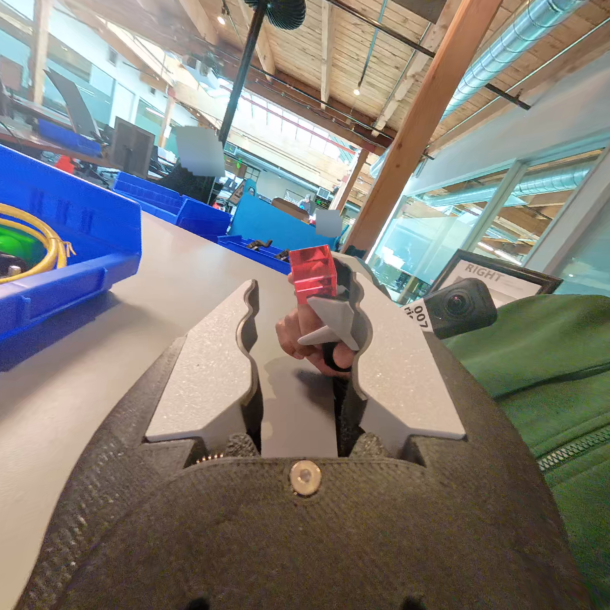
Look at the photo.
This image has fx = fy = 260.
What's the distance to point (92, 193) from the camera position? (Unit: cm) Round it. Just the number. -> 26
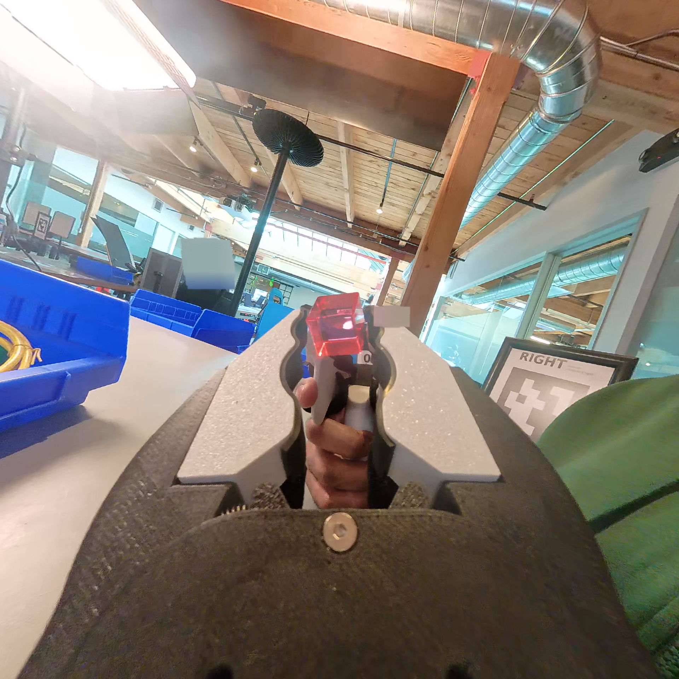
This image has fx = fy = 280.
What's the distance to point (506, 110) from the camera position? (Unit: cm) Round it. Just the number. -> 267
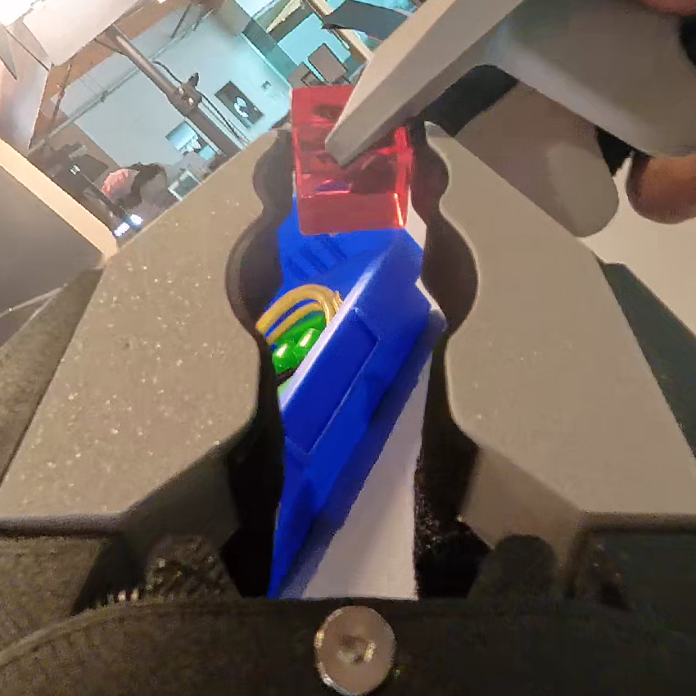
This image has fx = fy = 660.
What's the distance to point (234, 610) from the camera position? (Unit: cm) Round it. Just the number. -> 6
